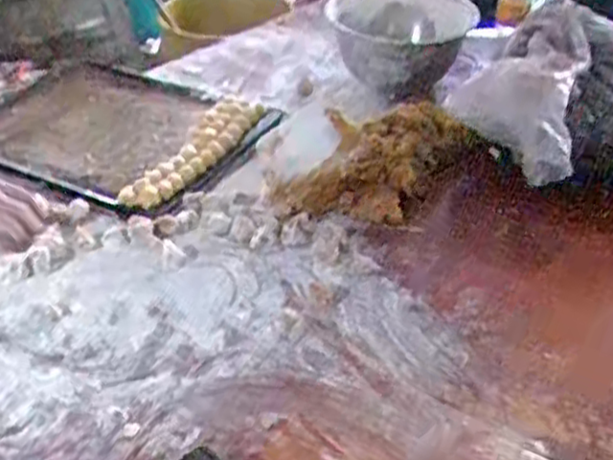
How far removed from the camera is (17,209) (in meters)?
0.920

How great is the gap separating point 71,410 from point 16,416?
0.171 feet

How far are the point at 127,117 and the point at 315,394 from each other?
0.631 meters

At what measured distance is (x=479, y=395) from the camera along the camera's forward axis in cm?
75.7

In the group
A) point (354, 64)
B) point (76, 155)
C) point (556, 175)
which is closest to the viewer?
point (556, 175)

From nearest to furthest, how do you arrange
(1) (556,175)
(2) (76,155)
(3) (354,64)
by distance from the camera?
(1) (556,175) < (2) (76,155) < (3) (354,64)

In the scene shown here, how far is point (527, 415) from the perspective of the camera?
28.71 inches

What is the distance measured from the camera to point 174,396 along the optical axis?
2.475 feet

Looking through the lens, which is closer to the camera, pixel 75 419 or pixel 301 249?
pixel 75 419

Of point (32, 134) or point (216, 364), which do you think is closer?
point (216, 364)

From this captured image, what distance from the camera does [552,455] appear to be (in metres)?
0.697

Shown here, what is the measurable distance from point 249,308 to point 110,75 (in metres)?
0.645

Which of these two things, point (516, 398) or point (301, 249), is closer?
point (516, 398)

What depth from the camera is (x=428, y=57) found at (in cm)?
119.6

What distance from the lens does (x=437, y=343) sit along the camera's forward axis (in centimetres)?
80.9

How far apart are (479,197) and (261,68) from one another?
0.503 meters

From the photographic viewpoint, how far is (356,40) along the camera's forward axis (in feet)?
3.961

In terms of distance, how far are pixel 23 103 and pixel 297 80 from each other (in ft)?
1.506

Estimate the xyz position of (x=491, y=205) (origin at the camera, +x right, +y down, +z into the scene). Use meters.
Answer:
(0.256, -0.034, 1.039)

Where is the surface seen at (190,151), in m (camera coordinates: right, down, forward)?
(-0.167, -0.112, 1.076)

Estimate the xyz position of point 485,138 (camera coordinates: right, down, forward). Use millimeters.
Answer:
(224, -115, 945)

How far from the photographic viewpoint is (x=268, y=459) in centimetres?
69.6

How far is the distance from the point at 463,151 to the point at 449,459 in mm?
454
